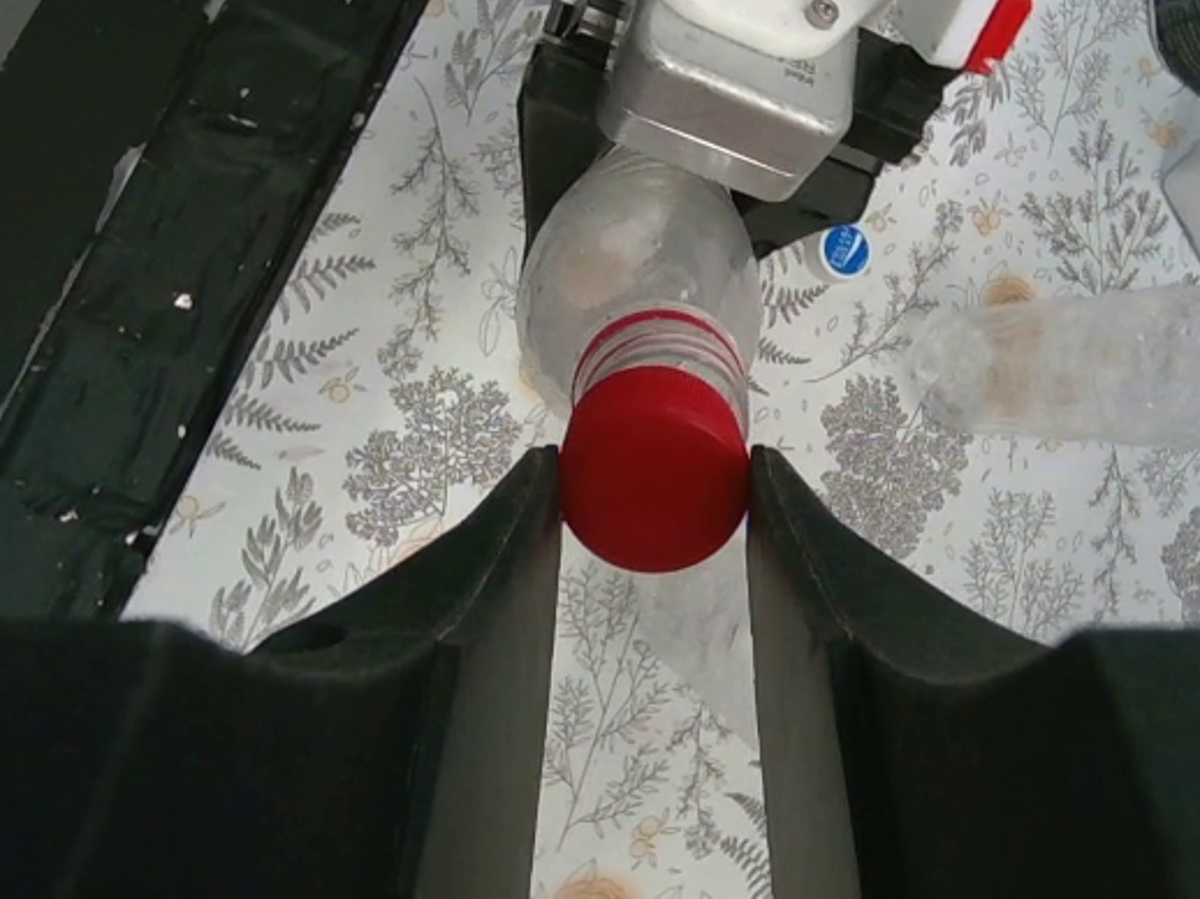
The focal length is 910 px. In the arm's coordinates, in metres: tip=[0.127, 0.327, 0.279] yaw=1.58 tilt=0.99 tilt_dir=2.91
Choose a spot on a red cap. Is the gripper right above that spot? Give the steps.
Red cap: at (659, 469)
Going straight down, the gripper lands at: (657, 470)
Error right in the image ≈ -0.002 m
Error up in the image ≈ 0.000 m
Image right, in the arm's axes = (cos(yaw), sin(yaw)) = (cos(1.58), sin(1.58)) = (-0.009, 1.000)
Image up, in the arm's axes = (-sin(yaw), cos(yaw)) = (-1.000, -0.009)
Move = error right × image right + error up × image up = -0.002 × (-0.009, 1.000) + 0.000 × (-1.000, -0.009) = (0.000, -0.002) m
New position = tip + move = (0.127, 0.327) + (0.000, -0.002) = (0.127, 0.325) m
Distance to move = √(0.000² + (-0.002)²) = 0.002 m
Lined up (within 0.02 m)? 0.002 < 0.02, so yes
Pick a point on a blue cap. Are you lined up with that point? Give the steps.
Blue cap: at (849, 246)
Going straight down, the gripper lands at: (657, 470)
Error right in the image ≈ 0.183 m
Error up in the image ≈ 0.093 m
Image right, in the arm's axes = (cos(yaw), sin(yaw)) = (cos(1.58), sin(1.58)) = (-0.009, 1.000)
Image up, in the arm's axes = (-sin(yaw), cos(yaw)) = (-1.000, -0.009)
Move = error right × image right + error up × image up = 0.183 × (-0.009, 1.000) + 0.093 × (-1.000, -0.009) = (-0.095, 0.182) m
New position = tip + move = (0.127, 0.327) + (-0.095, 0.182) = (0.032, 0.509) m
Distance to move = √((-0.095)² + 0.182²) = 0.205 m
Lined up (within 0.02 m)? 0.205 ≥ 0.02, so no
